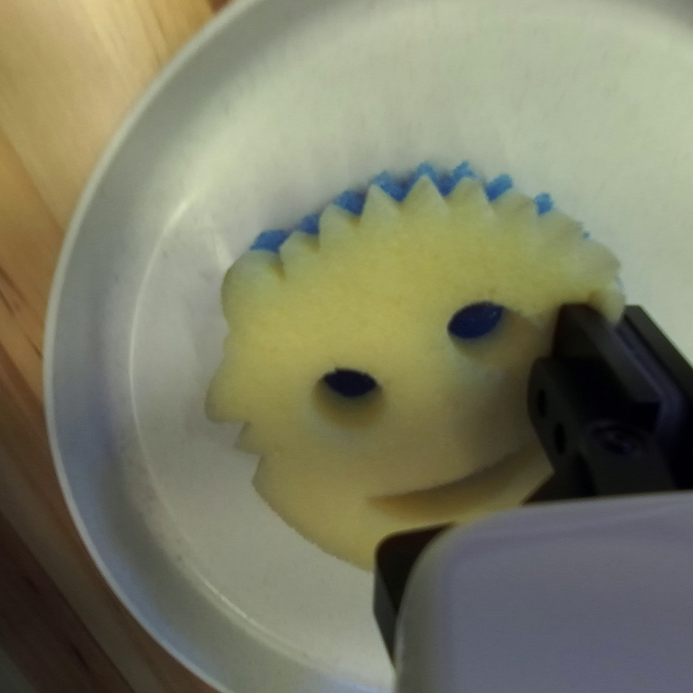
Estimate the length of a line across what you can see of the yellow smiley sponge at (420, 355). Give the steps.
Real span ≈ 9.3 cm
Edges: (258, 454), (602, 245)
Span in pixels = √((602 − 258)² + (454 − 245)²) = 403 px
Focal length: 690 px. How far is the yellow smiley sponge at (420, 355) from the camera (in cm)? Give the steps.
Depth = focal length × real span / span in pixels = 690 × 9.3 / 403 = 15.9 cm
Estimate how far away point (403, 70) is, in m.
0.17
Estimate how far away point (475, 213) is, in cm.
14.1
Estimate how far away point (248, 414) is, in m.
0.17
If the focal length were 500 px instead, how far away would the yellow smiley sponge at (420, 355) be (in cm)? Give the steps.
Depth = focal length × real span / span in pixels = 500 × 9.3 / 403 = 11.5 cm
